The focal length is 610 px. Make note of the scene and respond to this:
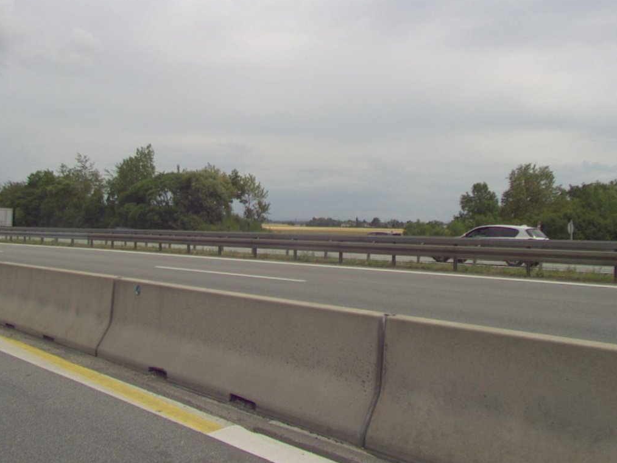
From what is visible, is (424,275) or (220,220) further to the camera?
(220,220)

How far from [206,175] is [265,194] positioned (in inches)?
298

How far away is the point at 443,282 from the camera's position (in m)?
14.9

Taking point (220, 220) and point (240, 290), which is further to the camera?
point (220, 220)

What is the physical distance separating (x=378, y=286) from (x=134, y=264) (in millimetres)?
9540

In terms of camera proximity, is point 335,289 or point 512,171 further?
point 512,171

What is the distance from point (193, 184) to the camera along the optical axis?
6814cm

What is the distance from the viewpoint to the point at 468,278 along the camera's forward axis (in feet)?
52.5

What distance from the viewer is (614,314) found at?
1016cm

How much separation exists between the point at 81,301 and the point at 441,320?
209 inches

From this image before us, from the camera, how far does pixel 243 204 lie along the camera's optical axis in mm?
77477

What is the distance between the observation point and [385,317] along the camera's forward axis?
375 inches

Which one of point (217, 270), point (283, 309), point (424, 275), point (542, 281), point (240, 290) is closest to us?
point (283, 309)

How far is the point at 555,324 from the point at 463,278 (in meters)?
6.82

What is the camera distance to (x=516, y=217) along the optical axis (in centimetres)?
7109

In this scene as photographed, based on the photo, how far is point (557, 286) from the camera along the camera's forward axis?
14.2 m

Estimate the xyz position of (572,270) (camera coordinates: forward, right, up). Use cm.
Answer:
(1818, 739, -106)

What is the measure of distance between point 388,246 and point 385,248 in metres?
3.59

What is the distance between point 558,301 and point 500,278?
4.38 m

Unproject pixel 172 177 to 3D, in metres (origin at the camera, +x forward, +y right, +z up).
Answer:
(73.85, -16.94, 6.49)

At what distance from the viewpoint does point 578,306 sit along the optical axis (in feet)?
36.4

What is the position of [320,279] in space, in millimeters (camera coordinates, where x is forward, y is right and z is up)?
(15544, 257, -1164)

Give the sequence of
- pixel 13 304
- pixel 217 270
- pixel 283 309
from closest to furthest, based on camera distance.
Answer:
pixel 13 304, pixel 283 309, pixel 217 270
